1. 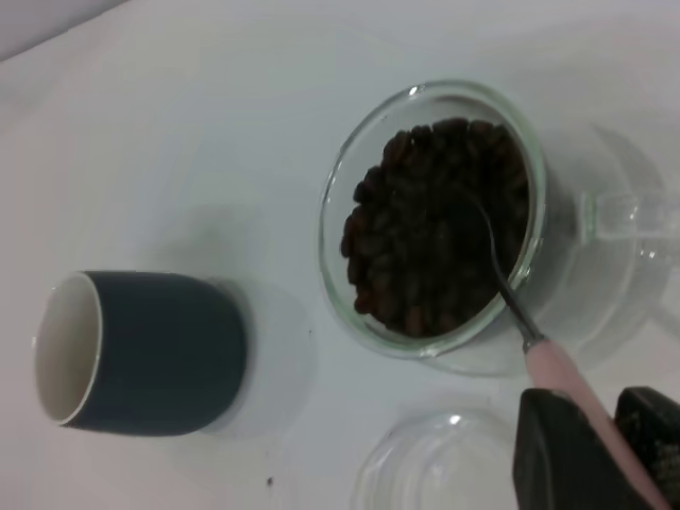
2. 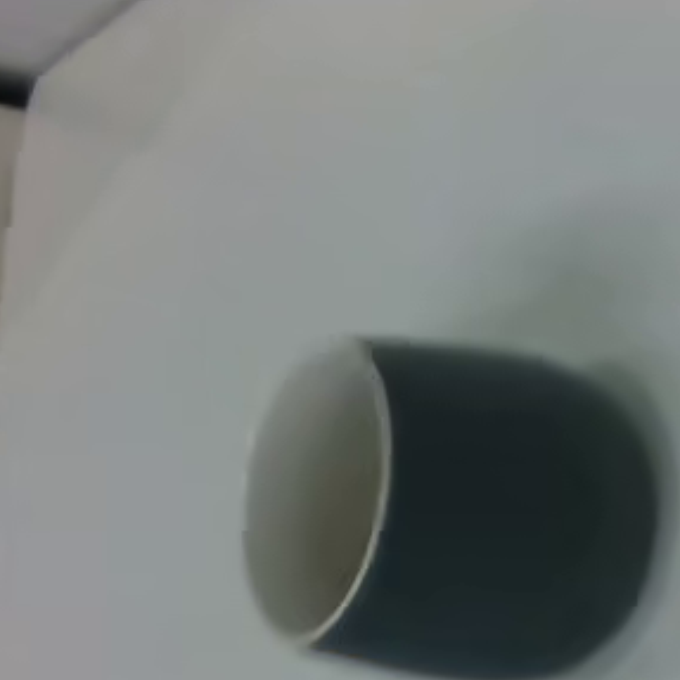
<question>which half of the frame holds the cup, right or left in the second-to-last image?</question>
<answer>left</answer>
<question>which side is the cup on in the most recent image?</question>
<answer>right</answer>
